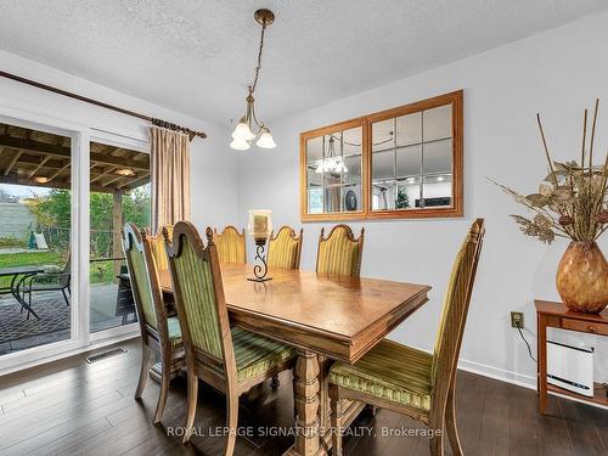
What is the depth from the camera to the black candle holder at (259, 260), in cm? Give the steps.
Opposite edges: (255, 240), (260, 282)
True span across the line of sight ≈ 28.6 cm
Span in pixels = √((260 - 255)² + (282 - 240)²) = 42 px
Focal length ≈ 300 px
Depth = focal length × true span / span in pixels = 300 × 28.6 / 42 = 204.3 cm
